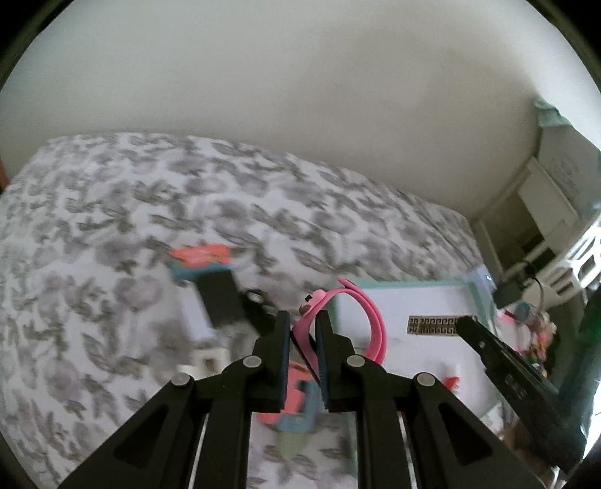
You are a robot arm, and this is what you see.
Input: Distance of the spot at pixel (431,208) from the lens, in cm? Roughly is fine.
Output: 47 cm.
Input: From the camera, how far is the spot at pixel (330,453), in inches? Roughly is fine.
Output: 7 in.
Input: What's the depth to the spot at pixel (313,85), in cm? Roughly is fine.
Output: 34 cm.
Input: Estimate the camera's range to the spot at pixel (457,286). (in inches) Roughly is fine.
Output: 13 in.
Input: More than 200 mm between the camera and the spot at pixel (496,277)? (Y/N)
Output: Y.
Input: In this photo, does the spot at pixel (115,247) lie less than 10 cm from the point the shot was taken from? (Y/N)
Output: N.
